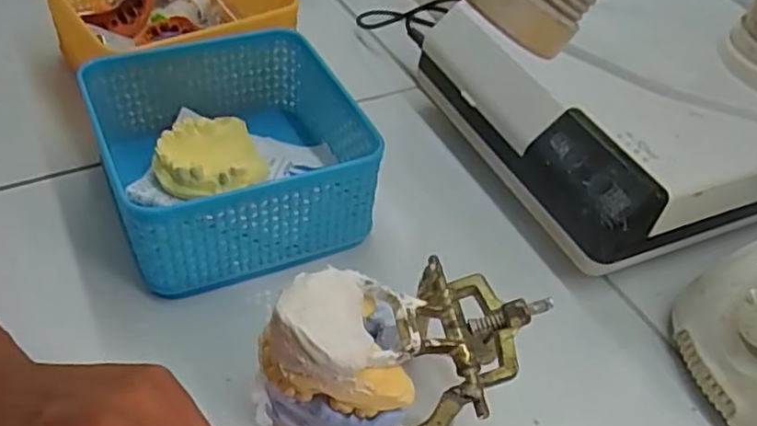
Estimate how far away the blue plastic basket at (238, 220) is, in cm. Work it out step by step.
Opposite edges: (118, 215), (382, 137)
Real span ≈ 15.1 cm
Apparent span = √((382 − 118)² + (215 − 137)²) = 275 px
Focal length ≈ 640 px
Distance from the camera = focal length × real span ÷ apparent span = 640 × 15.1 ÷ 275 = 35.1 cm
